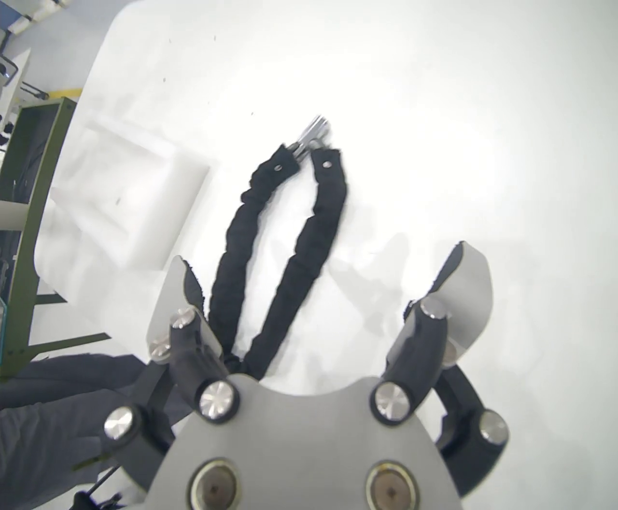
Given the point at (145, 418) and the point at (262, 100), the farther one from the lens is the point at (262, 100).
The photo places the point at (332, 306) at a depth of 224 mm.
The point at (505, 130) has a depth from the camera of 189 mm.
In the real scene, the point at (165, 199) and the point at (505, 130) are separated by 349 mm, point to point.
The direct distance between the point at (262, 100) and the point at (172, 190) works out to 154 mm.
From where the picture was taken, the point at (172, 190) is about 267 mm away.
